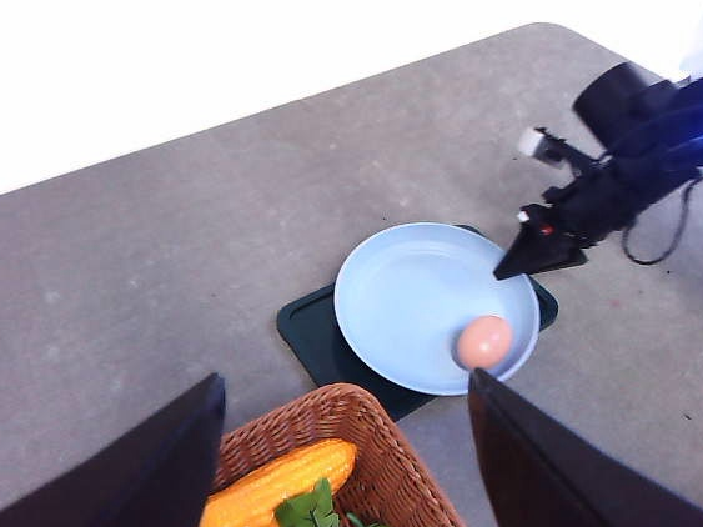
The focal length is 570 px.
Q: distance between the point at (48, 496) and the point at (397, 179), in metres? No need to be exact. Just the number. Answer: 0.72
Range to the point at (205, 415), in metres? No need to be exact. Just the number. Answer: 0.11
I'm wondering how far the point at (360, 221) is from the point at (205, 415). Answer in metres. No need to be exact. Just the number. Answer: 0.61
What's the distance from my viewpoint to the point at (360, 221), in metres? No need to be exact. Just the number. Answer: 0.71
